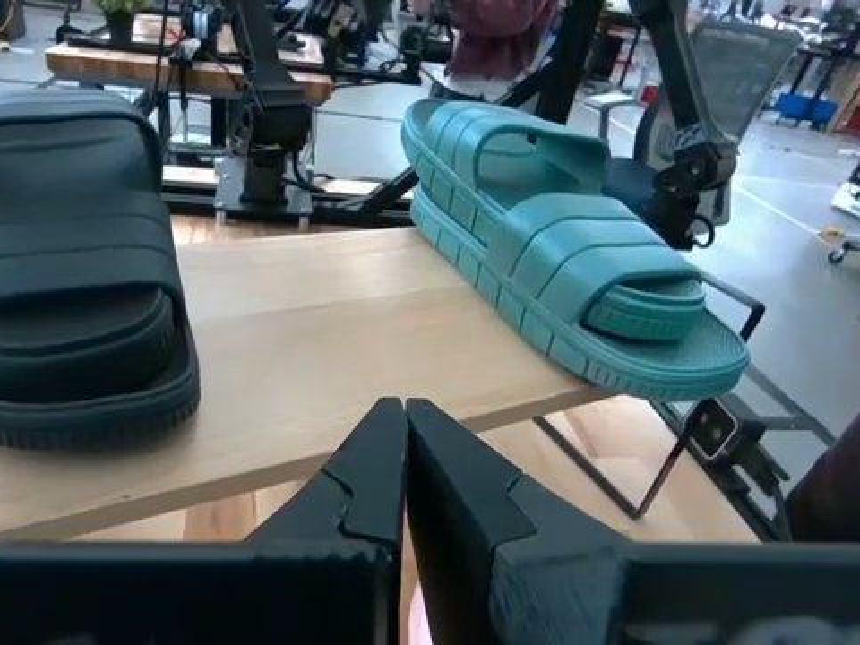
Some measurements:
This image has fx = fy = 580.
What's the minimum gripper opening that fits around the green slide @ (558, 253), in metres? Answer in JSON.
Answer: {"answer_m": 0.10}
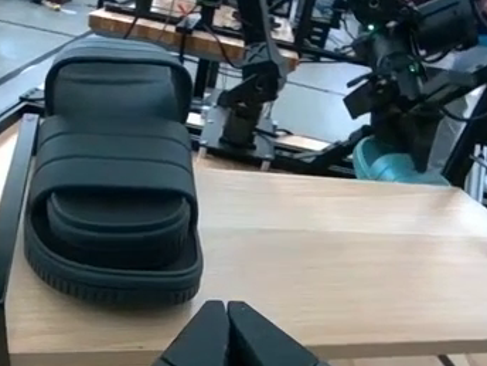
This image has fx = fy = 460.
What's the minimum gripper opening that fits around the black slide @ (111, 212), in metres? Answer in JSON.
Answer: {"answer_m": 0.08}
